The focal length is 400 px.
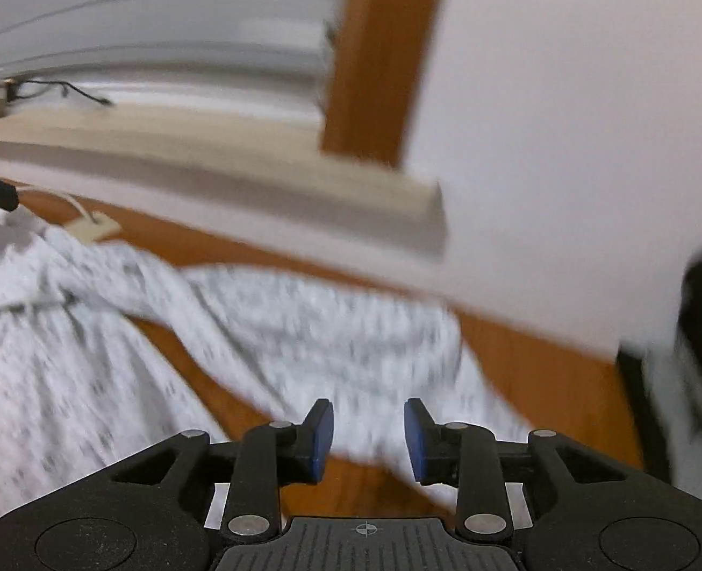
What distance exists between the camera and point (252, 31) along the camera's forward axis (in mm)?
377

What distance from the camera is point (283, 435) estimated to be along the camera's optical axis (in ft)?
0.32

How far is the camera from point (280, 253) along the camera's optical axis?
40.8 centimetres

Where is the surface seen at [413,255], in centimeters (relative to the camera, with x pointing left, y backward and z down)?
(-5.6, -36.7, -2.8)

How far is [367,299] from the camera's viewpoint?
13.16 inches

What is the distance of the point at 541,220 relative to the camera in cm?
31.5

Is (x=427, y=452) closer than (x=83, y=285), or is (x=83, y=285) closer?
(x=427, y=452)

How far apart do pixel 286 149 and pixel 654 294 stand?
0.37m

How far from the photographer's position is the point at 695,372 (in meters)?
0.27

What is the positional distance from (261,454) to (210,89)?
479 millimetres

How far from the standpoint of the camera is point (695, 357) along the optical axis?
0.902ft

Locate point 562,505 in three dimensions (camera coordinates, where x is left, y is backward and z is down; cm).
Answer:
(-3.7, -5.6, 3.8)

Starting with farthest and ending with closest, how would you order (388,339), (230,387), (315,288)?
(315,288) → (388,339) → (230,387)

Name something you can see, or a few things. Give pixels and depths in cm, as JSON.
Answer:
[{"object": "soft white patterned cotton garment", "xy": [37, 361], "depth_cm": 21.5}, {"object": "orange wooden counter", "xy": [537, 351], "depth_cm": 34.5}]

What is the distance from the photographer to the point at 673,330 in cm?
30.9

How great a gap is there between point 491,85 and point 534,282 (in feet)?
0.58

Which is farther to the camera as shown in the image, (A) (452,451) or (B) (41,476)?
(B) (41,476)

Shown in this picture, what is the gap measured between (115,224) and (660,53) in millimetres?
564
